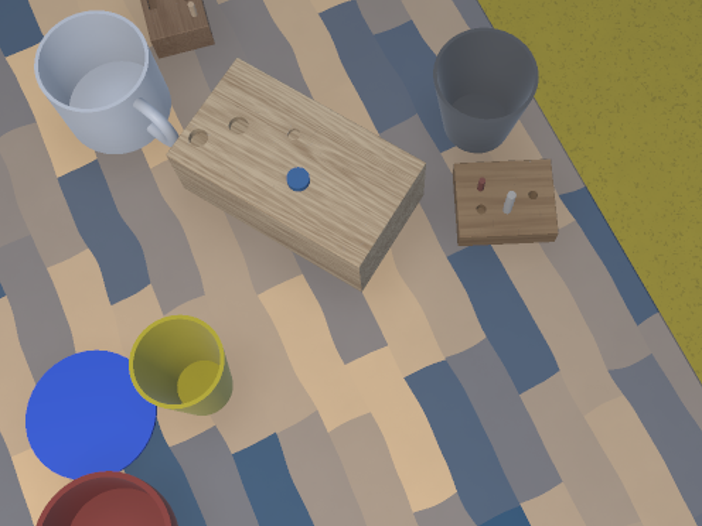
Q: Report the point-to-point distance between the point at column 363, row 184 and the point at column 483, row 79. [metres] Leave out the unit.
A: 0.159
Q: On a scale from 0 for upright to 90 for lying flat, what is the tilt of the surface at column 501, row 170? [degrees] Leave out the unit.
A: 90
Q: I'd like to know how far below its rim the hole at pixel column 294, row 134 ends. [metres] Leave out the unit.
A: 0.004
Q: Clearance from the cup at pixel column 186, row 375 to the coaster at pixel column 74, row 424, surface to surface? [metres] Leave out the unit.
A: 0.015
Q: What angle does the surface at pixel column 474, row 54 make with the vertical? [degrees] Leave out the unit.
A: 8
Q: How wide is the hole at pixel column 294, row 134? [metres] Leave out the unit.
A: 0.010
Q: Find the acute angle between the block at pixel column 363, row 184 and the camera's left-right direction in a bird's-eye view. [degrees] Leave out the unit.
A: 32
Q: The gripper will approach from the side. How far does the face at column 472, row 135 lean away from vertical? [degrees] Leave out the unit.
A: 8
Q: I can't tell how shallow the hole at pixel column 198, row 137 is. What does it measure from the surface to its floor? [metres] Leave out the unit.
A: 0.008
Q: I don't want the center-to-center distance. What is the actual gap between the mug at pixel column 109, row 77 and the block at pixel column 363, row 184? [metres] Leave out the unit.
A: 0.011
